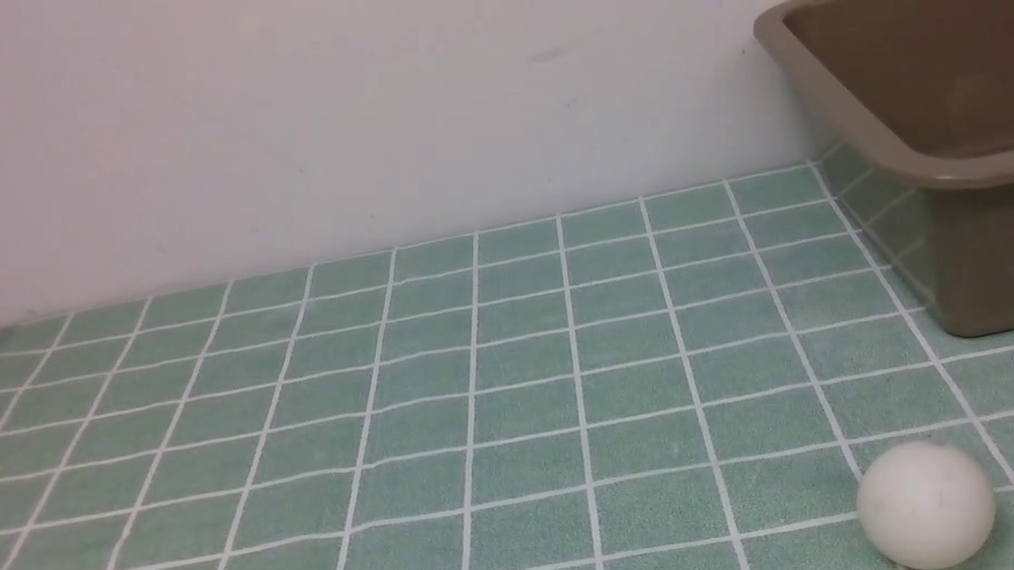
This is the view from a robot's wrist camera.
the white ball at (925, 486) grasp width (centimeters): 3.9
